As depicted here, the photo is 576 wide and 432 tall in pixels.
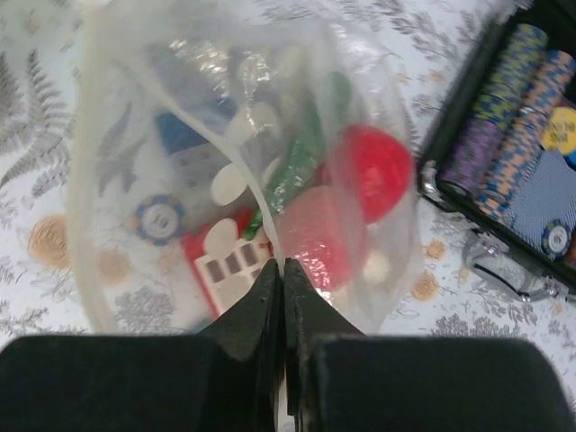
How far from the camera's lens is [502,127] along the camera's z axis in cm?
35.7

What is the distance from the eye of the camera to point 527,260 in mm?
394

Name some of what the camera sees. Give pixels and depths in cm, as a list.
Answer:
- red fruit [382, 166]: 31.5 cm
- zip-top bag [125, 135]: 30.1 cm

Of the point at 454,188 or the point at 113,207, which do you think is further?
the point at 454,188

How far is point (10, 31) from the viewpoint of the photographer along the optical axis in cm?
27.5

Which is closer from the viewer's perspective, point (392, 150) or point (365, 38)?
point (392, 150)

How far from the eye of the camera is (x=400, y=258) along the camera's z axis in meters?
0.379

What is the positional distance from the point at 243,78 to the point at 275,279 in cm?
25.0

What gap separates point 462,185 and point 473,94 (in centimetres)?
9.2

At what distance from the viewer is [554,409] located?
30mm

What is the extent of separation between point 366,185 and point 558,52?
0.249 meters

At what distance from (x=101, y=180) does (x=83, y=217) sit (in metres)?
0.031

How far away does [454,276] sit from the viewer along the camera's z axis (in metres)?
0.403

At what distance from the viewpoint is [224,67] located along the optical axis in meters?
0.323

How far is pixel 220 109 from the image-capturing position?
0.319 metres

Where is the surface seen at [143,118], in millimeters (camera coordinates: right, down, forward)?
(-114, -77, 305)

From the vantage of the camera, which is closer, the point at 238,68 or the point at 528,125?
the point at 238,68

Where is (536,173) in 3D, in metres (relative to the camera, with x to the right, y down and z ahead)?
(0.253, -0.043, 0.395)
